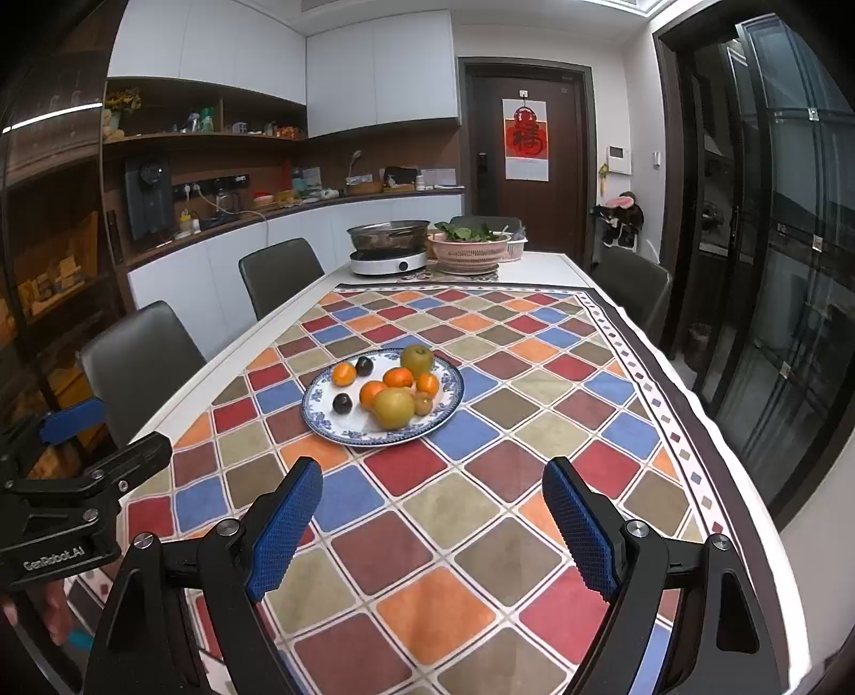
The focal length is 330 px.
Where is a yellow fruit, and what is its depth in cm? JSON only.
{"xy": [393, 406], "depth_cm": 36.3}
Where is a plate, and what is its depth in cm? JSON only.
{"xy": [357, 428], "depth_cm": 38.4}
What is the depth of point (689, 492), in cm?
25.7
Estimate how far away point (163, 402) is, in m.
0.694
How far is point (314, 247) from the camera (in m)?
1.823
